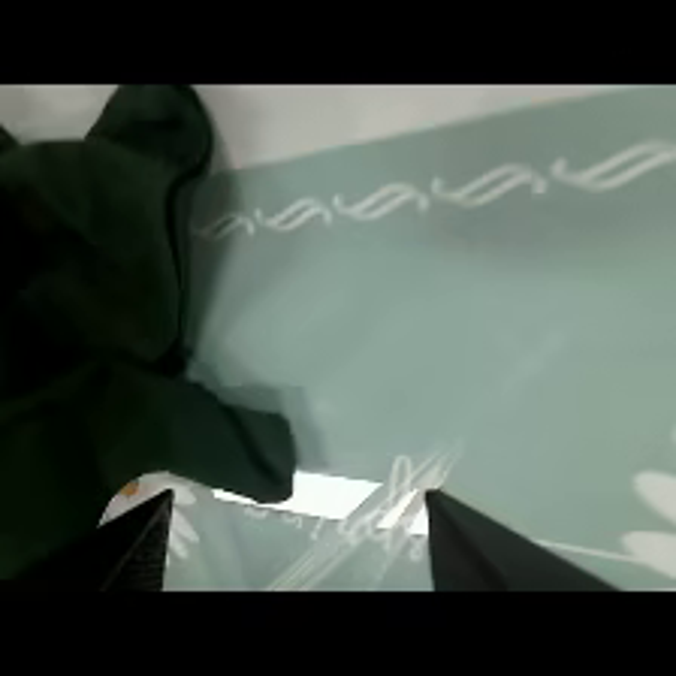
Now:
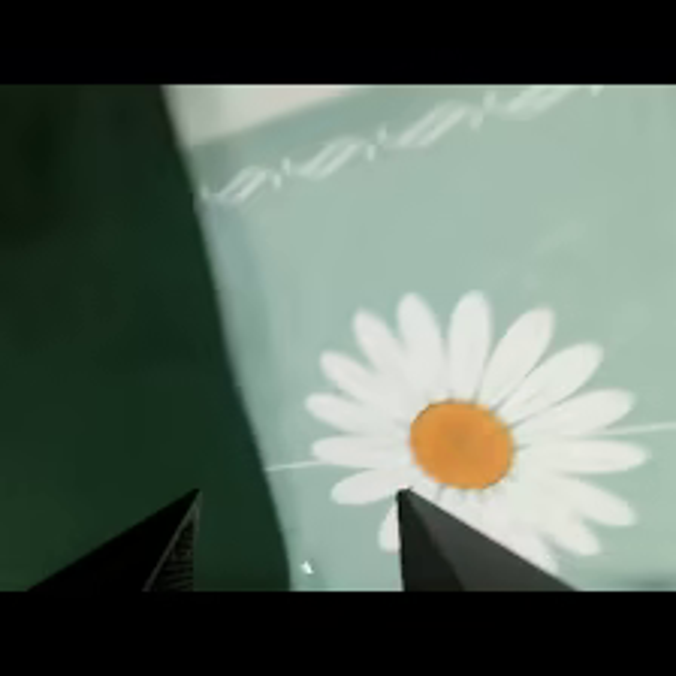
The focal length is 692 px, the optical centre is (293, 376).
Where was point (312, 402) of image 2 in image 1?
[644, 481]
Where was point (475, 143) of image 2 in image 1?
out of view
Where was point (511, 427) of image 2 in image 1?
out of view
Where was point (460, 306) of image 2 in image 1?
out of view
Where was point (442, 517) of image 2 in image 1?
on the gripper
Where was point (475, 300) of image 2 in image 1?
out of view
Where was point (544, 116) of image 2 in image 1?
out of view
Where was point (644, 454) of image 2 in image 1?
out of view
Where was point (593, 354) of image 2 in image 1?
out of view
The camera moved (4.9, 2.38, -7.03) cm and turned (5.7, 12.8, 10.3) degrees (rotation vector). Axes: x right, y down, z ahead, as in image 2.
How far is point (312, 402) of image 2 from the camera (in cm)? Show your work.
Match in image 1: (644, 481)
Lens distortion: small
Without the rotation = (644, 481) rotated by (-5.7, -12.8, -10.3) degrees = (489, 493)
Shift in x = 489 − 312 = 177 px
Pixels from centre = 489 − 293 = 196 px
Depth = (focal length × move right − pixels from centre × move ahead) / shift = (692 × 4.9 − 196 × (-7.03)) / 177 = (3390.8 − (-1377.88)) / 177 = 4768.68 / 177 = 26.9 cm
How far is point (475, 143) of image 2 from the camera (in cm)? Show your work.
Match in image 1: out of view, so can't triangulate
Depth ≈ 21.6 cm
